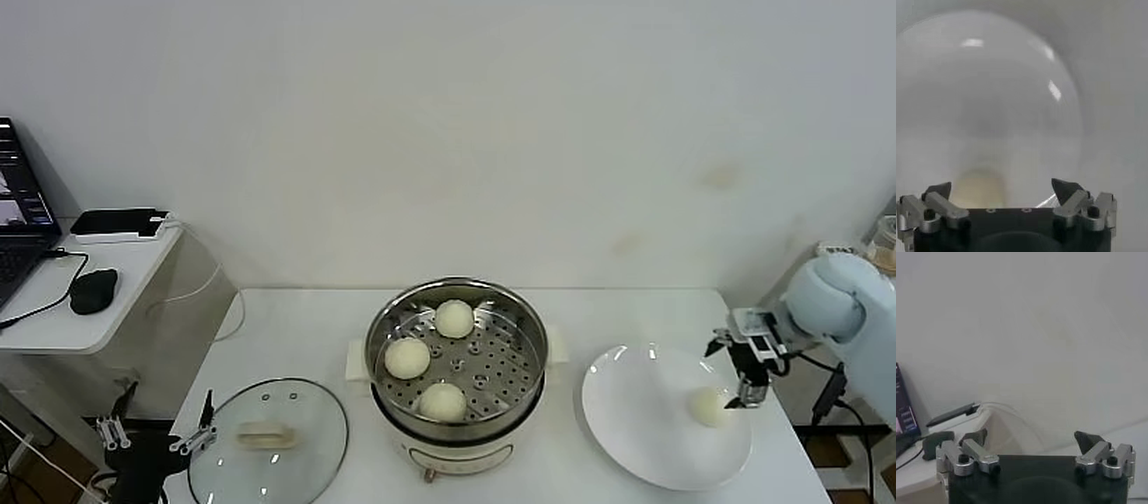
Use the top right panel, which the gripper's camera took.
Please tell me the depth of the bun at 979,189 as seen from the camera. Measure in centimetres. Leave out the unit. 36.1
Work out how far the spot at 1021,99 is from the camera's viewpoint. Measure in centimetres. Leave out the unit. 37.3
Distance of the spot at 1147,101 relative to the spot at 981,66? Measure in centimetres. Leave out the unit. 30.0
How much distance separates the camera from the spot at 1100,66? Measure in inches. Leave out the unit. 16.8
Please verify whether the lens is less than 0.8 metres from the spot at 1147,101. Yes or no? yes
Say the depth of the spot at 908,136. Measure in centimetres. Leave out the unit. 32.1
